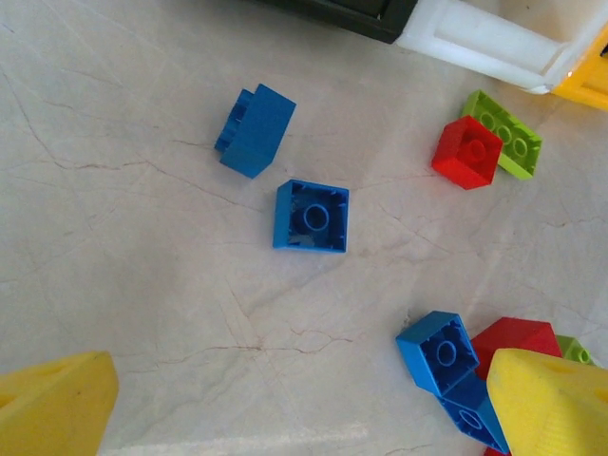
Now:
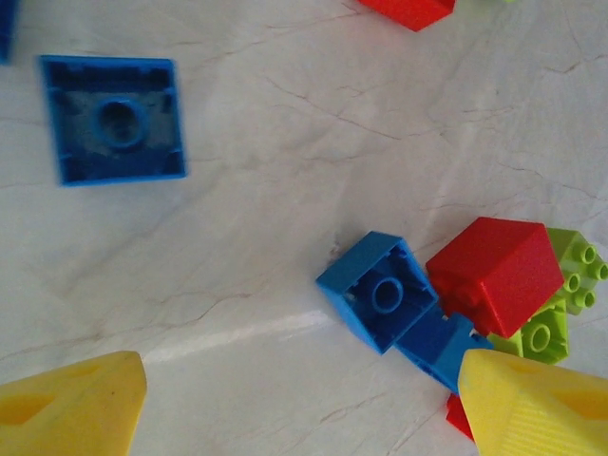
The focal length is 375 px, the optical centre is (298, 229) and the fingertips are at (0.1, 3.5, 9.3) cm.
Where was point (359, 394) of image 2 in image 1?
[414, 439]
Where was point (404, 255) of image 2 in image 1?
[458, 327]
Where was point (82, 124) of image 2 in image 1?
[297, 215]
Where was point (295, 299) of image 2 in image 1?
[379, 350]
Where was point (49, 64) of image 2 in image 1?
[292, 183]
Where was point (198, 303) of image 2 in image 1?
[319, 339]
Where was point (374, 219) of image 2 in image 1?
[434, 304]
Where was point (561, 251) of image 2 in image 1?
[564, 349]
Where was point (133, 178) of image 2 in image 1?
[317, 248]
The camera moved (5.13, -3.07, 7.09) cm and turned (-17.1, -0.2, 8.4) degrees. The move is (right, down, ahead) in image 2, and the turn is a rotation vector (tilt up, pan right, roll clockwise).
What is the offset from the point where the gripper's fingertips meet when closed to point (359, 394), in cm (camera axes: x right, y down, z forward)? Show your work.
In image 1: (414, 439)
Lens distortion: small
Without the rotation = (414, 439) rotated by (17.1, 0.2, -8.4) degrees = (422, 294)
Parallax in y = 294 - 394 = -100 px
Pixels from centre = 294 - 229 = 65 px
Depth = (focal length · move down - pixels from centre · move ahead) / parallax = (375 · (-3.07) - 65 · 7.09) / (-100) = (-1151.25 - 460.85) / (-100) = -1612.1 / (-100) = 16.1 cm
Right of the camera = (x - centre x) · depth / focal length = (359 - 298) · 16.1 / 375 = 2.6 cm
Down from the camera = (y - centre y) · depth / focal length = (394 - 229) · 16.1 / 375 = 7.1 cm
Offset = (right, down, depth) - fingertips = (2.6, 7.1, 16.1) - (0.1, 3.5, 9.3) = (2.5, 3.6, 6.8) cm
Is that point where the fingertips would close? no
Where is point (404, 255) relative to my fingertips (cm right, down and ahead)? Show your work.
In image 1: (458, 327)
Lens distortion: small
Without the rotation = (458, 327) rotated by (17.1, 0.2, -8.4) degrees = (460, 190)
Parallax in y = 190 - 255 = -65 px
Pixels from centre = 190 - 229 = -39 px
Depth = (focal length · move down - pixels from centre · move ahead) / parallax = (375 · (-3.07) - (-39) · 7.09) / (-65) = (-1151.25 - (-276.51)) / (-65) = -874.74 / (-65) = 13.5 cm
Right of the camera = (x - centre x) · depth / focal length = (404 - 298) · 13.5 / 375 = 3.8 cm
Down from the camera = (y - centre y) · depth / focal length = (255 - 229) · 13.5 / 375 = 0.9 cm
Offset = (right, down, depth) - fingertips = (3.8, 0.9, 13.5) - (0.1, 3.5, 9.3) = (3.7, -2.6, 4.2) cm
Is that point where the fingertips would close? no
